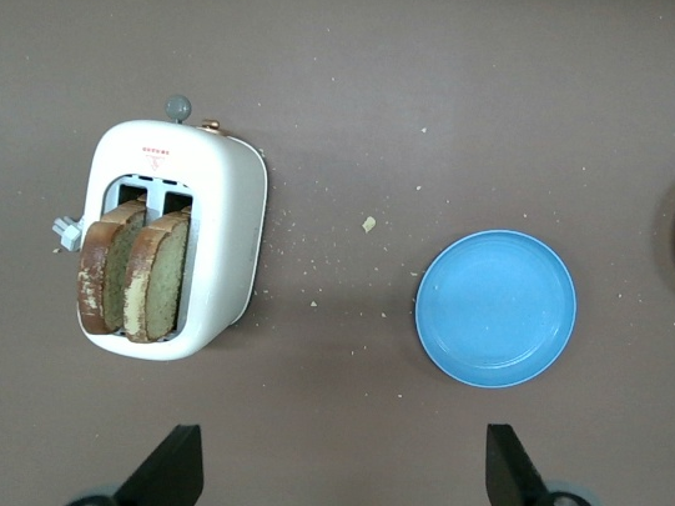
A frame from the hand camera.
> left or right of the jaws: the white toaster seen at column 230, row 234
Left.
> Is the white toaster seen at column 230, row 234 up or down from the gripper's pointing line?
Up.
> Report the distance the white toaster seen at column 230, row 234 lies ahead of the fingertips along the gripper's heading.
0.301 m.
